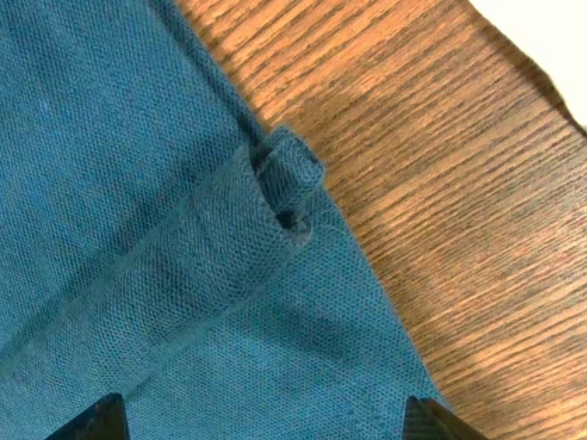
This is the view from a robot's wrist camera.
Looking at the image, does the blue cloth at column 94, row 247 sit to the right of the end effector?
No.
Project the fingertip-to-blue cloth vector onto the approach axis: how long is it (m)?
0.045 metres.
